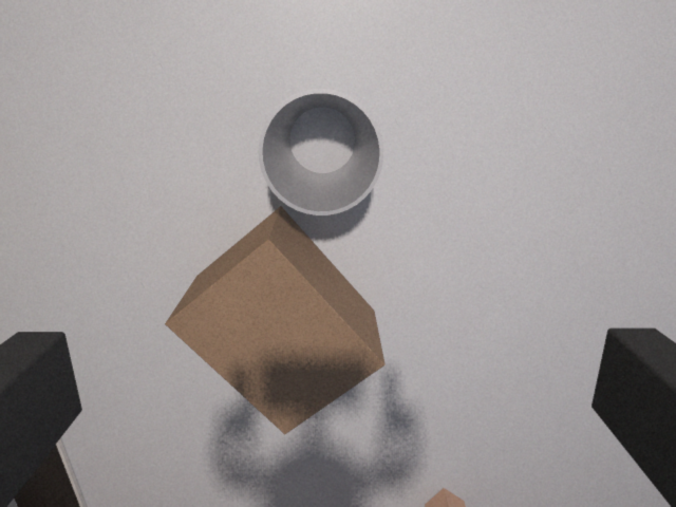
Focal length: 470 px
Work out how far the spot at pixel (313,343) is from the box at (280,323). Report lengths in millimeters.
31 millimeters
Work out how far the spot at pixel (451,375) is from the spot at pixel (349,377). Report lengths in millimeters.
167 millimeters
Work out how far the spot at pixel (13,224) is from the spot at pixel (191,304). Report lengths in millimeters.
217 millimeters
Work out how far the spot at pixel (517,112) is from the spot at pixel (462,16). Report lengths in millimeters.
94 millimeters
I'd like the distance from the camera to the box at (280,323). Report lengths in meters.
0.372 meters
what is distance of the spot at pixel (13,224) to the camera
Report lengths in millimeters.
442 millimeters
